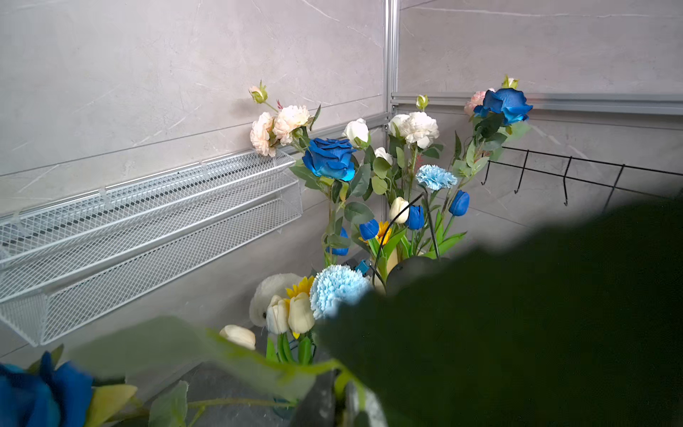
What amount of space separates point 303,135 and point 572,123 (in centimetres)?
54.1

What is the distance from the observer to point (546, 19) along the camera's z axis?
464 millimetres

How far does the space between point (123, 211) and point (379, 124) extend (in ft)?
2.220

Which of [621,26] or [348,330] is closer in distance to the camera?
[348,330]

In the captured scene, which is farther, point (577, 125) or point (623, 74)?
point (577, 125)

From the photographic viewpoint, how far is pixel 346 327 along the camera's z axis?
0.089 meters

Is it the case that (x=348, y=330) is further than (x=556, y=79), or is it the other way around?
(x=556, y=79)

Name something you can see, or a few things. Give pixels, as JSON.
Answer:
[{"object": "pale blue carnation", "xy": [334, 290]}]

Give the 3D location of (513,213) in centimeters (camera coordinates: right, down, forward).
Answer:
(45.2, 2.2, 62.5)

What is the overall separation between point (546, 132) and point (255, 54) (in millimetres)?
638

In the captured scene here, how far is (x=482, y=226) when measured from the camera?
697 millimetres

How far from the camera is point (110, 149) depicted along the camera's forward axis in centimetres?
39.5

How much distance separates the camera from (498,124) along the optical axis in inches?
14.70

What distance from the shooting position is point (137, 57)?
1.251ft

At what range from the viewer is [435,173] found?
1.381 feet

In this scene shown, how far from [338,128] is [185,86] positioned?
36.3 cm

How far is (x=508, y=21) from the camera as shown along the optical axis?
50.6 cm

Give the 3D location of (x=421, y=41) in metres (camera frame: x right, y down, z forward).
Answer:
(0.220, -0.418, 0.657)
